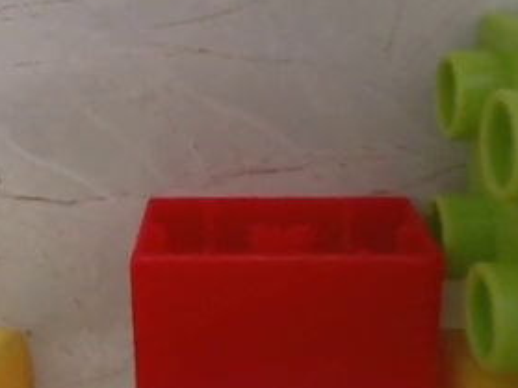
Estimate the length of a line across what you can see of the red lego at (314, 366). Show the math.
Actual size ≈ 3.1 cm
Edge pixels: (136, 366), (435, 366)
Apparent size = 435 − 136 = 299 px
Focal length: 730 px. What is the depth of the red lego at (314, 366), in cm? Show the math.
Distance from the camera = focal length × actual size / apparent size = 730 × 3.1 / 299 = 7.6 cm
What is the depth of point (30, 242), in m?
0.089
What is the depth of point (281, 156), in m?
0.086
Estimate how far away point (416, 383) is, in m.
0.075
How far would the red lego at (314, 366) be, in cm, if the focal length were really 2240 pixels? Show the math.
Distance from the camera = focal length × actual size / apparent size = 2240 × 3.1 / 299 = 23.2 cm
